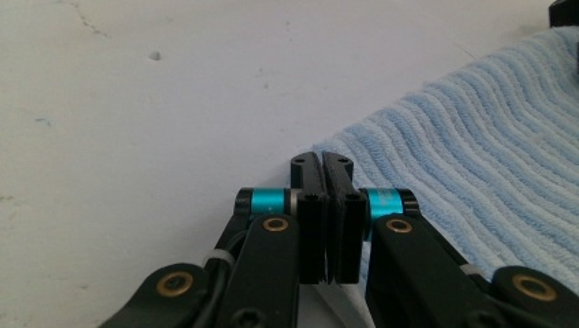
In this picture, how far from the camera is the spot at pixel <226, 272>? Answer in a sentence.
The spot at pixel <226, 272> appears at a camera distance of 62 millimetres.
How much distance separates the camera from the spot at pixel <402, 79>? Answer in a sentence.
Seen from the camera, the spot at pixel <402, 79> lies at a depth of 178 millimetres.
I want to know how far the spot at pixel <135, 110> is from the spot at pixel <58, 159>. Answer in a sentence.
The 3D distance between the spot at pixel <135, 110> and the spot at pixel <58, 159> comes to 36 millimetres.
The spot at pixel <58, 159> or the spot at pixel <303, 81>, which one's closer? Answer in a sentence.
The spot at pixel <303, 81> and the spot at pixel <58, 159> differ in depth, and the closer of them is the spot at pixel <58, 159>.
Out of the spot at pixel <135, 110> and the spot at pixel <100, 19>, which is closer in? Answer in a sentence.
Between the spot at pixel <100, 19> and the spot at pixel <135, 110>, the nearer to the camera turns out to be the spot at pixel <135, 110>.
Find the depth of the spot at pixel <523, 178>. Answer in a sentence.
The z-distance from the camera to the spot at pixel <523, 178> is 136 millimetres.
